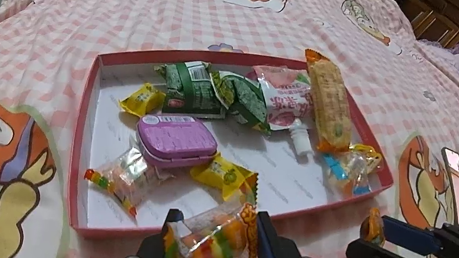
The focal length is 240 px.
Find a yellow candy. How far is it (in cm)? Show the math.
Pixel: (148, 98)
Edge pixels: (128, 112), (159, 90)
Apparent size = sqrt((159 - 128)^2 + (112 - 90)^2) = 38 px
Physical size ≈ 3.4 cm
Distance from the camera = focal length * physical size / apparent size = 240 * 3.4 / 38 = 21.5 cm
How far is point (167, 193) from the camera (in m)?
0.180
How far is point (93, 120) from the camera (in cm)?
19.8
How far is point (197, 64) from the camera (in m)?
0.213
